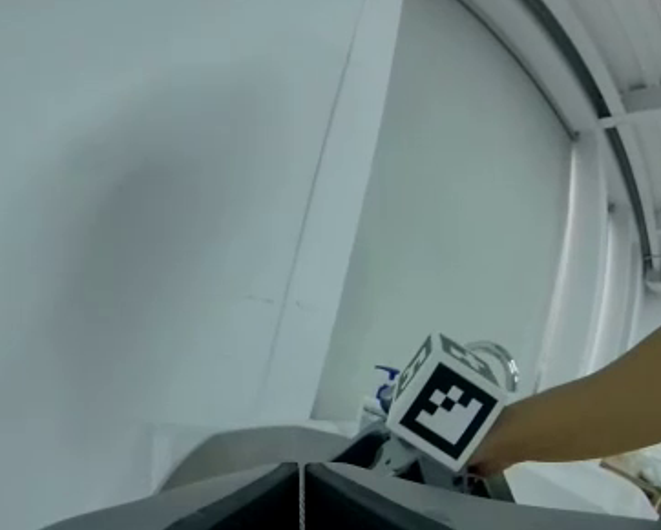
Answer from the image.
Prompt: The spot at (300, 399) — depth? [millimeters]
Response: Approximately 424mm.

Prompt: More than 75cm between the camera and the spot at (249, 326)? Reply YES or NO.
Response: NO.

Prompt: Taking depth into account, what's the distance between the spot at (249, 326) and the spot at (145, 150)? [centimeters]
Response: Approximately 29.6cm.

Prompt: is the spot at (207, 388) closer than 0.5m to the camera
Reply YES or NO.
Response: YES.

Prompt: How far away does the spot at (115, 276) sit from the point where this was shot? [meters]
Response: Approximately 0.307m.

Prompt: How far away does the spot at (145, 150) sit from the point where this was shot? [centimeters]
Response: Approximately 33.5cm.

